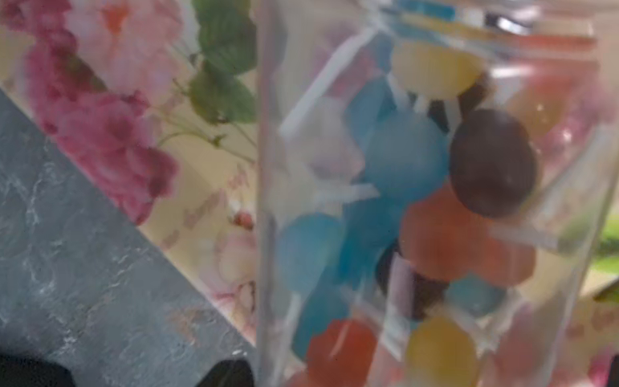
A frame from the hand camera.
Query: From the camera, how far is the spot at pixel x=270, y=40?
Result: I'd say 4.3 inches.
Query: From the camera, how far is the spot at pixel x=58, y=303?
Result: I'd say 7.8 inches.
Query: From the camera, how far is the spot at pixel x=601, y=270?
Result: I'd say 4.5 inches.
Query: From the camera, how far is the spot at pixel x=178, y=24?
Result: I'd say 4.8 inches.
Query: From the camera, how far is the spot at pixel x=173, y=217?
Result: I'd say 5.6 inches.
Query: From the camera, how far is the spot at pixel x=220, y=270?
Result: I'd say 5.7 inches.
